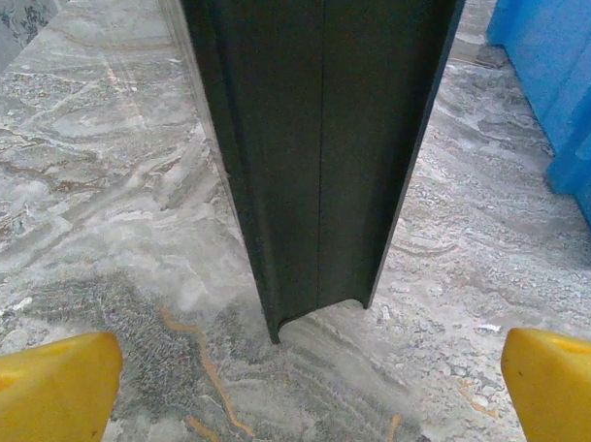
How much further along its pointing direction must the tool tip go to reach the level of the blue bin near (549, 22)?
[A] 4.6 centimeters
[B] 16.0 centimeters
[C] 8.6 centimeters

[B]

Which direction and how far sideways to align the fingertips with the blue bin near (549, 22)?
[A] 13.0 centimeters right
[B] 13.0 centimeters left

[A]

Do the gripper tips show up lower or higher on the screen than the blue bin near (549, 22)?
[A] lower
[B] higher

[A]

